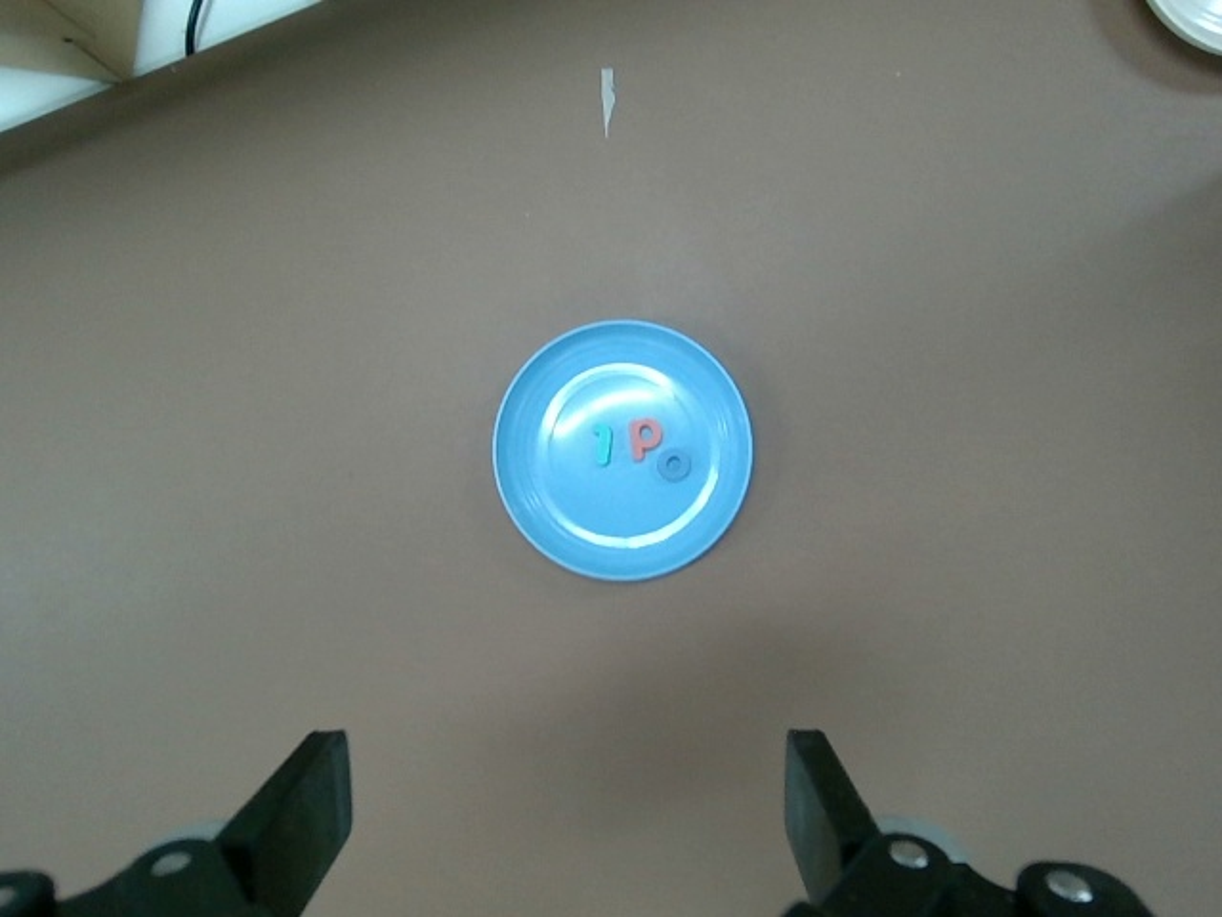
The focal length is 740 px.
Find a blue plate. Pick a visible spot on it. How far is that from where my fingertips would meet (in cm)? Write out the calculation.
Where the fingertips would meet: pixel (570, 746), depth ≈ 16.4 cm
Blue plate: pixel (621, 438), depth ≈ 58.0 cm
Forward = object depth - fingertip depth = 58.0 - 16.4 = 41.6 cm
Right of the fingertips ≈ 1.4 cm
Down from the fingertips ≈ -8.4 cm
Distance = √(forward² + right² + down²) = √(41.6² + 1.4² + (-8.4)²) = 42.5 cm
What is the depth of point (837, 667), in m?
0.58
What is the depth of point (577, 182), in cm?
58.5
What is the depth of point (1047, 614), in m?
0.57
